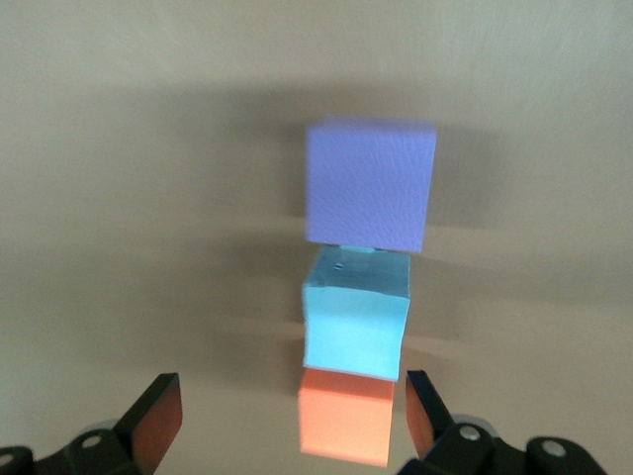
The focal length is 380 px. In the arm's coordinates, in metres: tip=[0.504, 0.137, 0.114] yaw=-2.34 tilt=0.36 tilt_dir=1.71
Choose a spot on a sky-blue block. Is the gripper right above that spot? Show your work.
Sky-blue block: at (357, 286)
Going straight down, the gripper lands at: (321, 307)
Offset right in the image ≈ 0.019 m
Offset up in the image ≈ 0.015 m
Image right, in the arm's axes = (cos(yaw), sin(yaw)) = (cos(-2.34), sin(-2.34)) = (-0.696, -0.718)
Image up, in the arm's axes = (-sin(yaw), cos(yaw)) = (0.718, -0.696)
Move = offset right × image right + offset up × image up = 0.019 × (-0.696, -0.718) + 0.015 × (0.718, -0.696) = (-0.002, -0.024) m
New position = tip + move = (0.504, 0.137) + (-0.002, -0.024) = (0.502, 0.113) m
Length of the move = √((-0.002)² + (-0.024)²) = 0.024 m
Lined up (within 0.02 m)? 0.024 ≥ 0.02, so no
